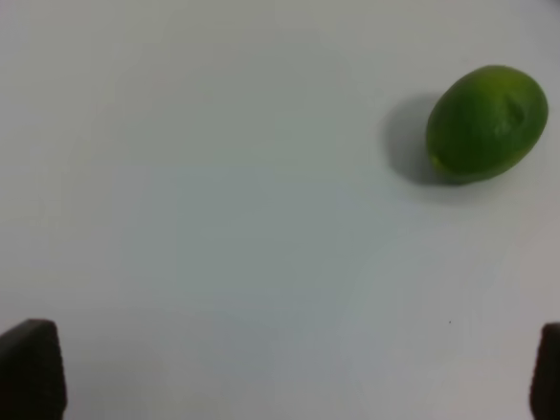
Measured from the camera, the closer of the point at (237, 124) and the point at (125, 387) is the point at (125, 387).
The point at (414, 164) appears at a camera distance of 42 cm.
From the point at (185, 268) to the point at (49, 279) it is 9 cm.
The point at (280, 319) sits 36 cm from the camera.
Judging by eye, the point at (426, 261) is 38 cm from the camera.
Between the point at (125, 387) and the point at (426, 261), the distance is 20 cm.
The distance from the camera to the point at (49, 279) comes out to 37 cm.
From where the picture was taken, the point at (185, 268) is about 38 cm away.
